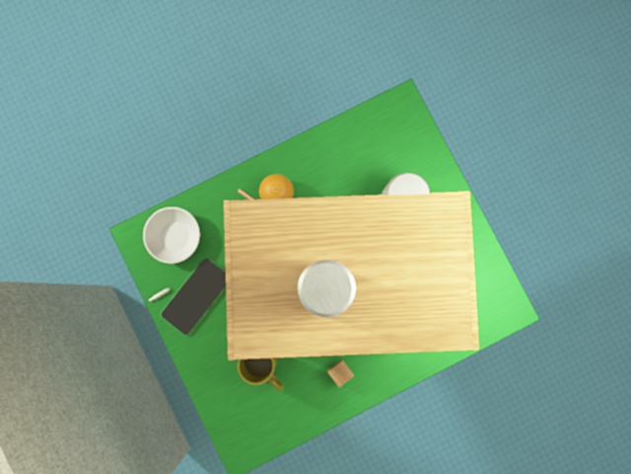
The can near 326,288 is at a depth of 2.5ft.
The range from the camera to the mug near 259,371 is 4.4ft.
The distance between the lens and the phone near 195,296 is 4.5ft.
